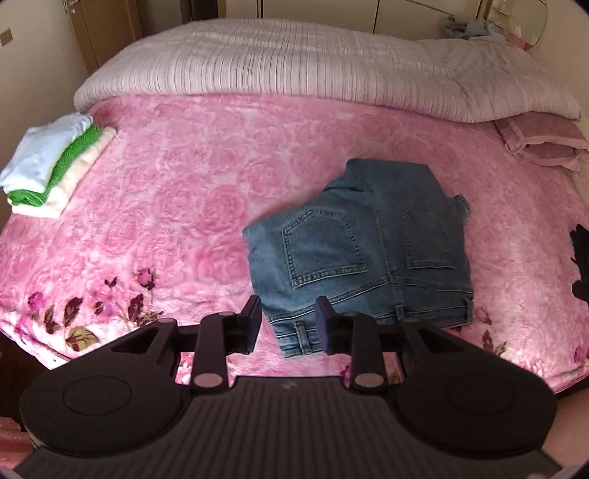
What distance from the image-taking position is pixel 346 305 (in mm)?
398

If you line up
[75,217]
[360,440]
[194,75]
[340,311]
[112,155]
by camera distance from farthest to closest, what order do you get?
[194,75] > [112,155] > [75,217] > [340,311] > [360,440]

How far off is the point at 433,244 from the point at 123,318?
0.565 meters

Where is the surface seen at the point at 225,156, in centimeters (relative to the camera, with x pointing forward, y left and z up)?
(61.5, 15.2, 18.9)

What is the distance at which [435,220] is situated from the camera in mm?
489

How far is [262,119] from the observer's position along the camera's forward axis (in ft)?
2.274

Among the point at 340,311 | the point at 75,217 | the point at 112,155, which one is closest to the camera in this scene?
the point at 340,311

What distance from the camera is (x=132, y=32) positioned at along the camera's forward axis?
4.520 ft

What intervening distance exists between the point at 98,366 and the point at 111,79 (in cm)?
103.9

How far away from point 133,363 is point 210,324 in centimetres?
3.4

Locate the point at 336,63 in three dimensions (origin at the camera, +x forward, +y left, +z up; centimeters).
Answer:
(70.2, -14.0, 52.1)

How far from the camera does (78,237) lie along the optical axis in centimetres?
46.3

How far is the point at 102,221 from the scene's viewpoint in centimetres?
49.1

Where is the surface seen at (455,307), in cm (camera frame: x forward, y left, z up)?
(40.7, -29.2, -12.5)

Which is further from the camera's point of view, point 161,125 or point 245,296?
point 161,125

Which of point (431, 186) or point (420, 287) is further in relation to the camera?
point (431, 186)

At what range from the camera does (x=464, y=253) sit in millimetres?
464

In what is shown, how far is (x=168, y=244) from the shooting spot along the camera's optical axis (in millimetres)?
476

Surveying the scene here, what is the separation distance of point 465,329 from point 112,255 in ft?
2.233

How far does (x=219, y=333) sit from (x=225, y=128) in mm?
684

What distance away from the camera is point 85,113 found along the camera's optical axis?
738 millimetres

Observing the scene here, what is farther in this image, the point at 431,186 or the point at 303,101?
the point at 303,101

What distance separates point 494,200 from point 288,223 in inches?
22.20
